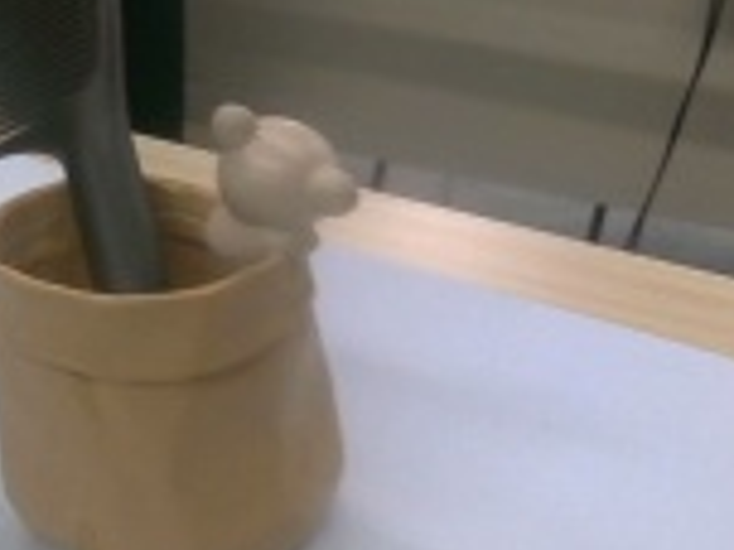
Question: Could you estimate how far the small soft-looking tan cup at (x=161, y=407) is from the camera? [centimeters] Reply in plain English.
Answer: 21.2 centimeters, roughly.

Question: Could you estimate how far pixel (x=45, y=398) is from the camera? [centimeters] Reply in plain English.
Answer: 22.0 centimeters, roughly.

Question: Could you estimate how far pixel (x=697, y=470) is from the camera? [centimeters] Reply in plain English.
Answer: 28.7 centimeters, roughly.

